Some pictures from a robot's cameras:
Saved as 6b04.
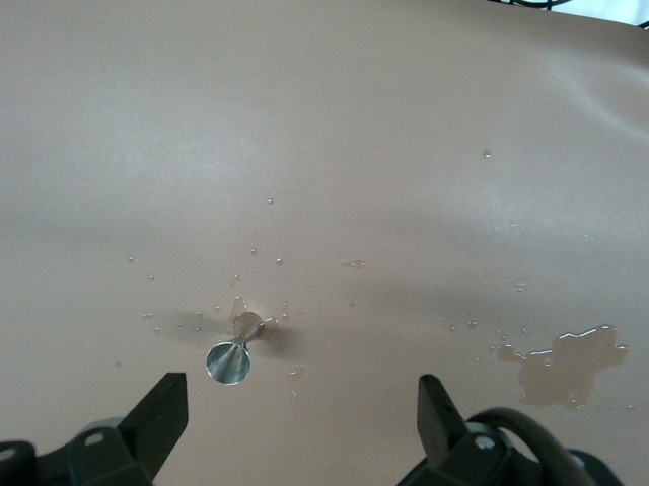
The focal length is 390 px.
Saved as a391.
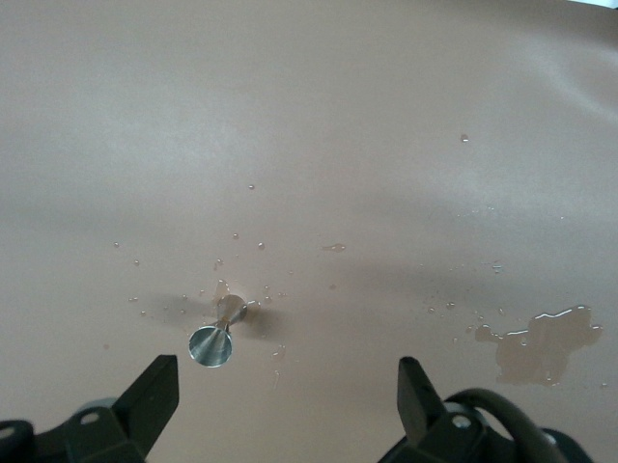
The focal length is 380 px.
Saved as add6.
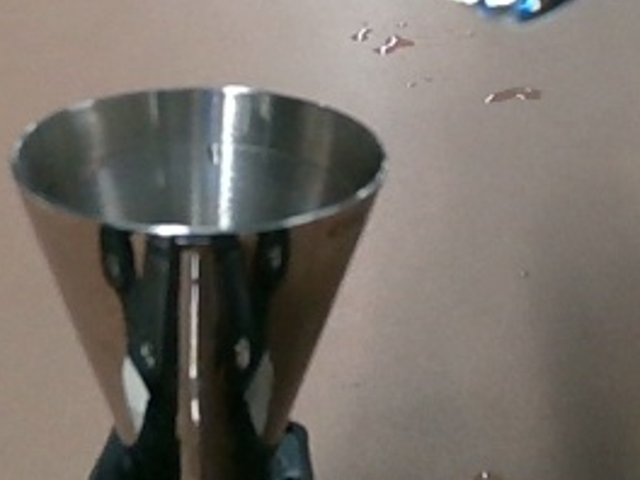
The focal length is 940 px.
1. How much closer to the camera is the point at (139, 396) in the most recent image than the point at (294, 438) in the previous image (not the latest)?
43.9 centimeters
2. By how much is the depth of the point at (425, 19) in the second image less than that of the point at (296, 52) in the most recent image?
16.8 centimeters
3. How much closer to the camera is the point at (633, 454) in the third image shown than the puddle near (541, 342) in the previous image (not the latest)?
21.5 centimeters
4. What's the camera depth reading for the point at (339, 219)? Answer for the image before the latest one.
49.8 centimeters
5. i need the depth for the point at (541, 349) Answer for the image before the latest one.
53.2 centimeters
